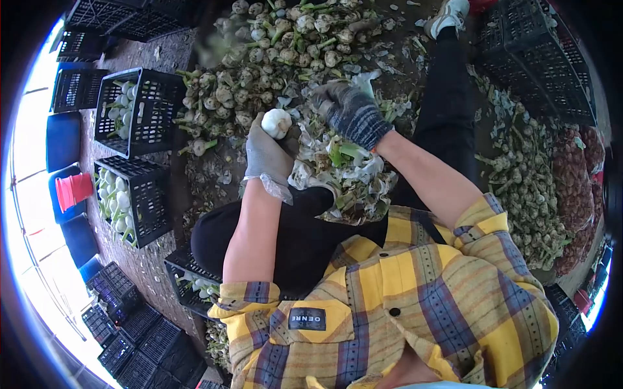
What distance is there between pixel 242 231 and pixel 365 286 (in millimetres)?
185

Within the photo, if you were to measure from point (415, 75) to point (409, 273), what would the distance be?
65.0cm

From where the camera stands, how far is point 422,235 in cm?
31.6

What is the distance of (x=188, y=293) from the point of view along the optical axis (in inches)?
30.27

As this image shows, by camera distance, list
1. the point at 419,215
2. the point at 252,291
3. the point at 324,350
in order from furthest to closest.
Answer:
the point at 419,215 → the point at 252,291 → the point at 324,350

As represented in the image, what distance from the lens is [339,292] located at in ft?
0.769

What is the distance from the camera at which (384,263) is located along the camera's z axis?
0.801ft

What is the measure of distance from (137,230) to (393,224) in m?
0.835

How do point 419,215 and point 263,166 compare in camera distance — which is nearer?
point 263,166

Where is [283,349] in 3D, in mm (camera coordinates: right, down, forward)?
(-34, 180, 175)

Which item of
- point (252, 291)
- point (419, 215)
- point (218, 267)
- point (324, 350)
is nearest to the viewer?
point (324, 350)

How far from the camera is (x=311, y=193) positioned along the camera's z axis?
494 millimetres

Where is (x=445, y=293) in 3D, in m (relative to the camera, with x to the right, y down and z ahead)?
(0.139, 0.106, 0.156)

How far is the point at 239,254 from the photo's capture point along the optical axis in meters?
0.259

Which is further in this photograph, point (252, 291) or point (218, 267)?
point (218, 267)

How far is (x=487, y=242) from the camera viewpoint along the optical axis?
0.169 meters

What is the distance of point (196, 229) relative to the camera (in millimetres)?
290

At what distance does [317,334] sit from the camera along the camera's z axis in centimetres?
18.4

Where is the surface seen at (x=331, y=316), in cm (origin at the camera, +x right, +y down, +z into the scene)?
(2.1, 14.6, 20.2)

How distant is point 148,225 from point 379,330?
2.810 ft

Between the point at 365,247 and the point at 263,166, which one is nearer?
the point at 263,166

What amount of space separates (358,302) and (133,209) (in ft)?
2.491

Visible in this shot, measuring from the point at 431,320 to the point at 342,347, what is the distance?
0.101 meters
